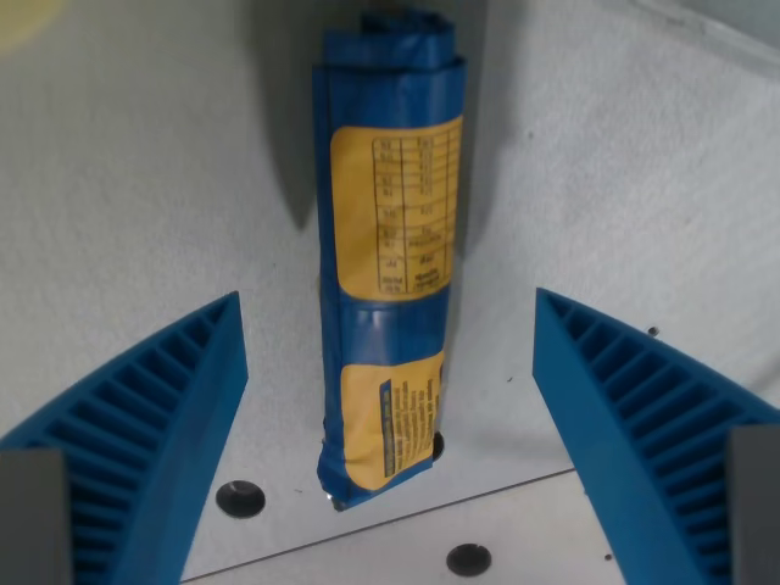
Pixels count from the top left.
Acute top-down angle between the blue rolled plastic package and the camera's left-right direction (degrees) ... 88
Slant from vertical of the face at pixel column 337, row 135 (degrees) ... 46
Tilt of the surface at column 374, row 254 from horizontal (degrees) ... 18
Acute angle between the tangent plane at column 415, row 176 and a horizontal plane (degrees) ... 5
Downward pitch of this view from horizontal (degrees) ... 62
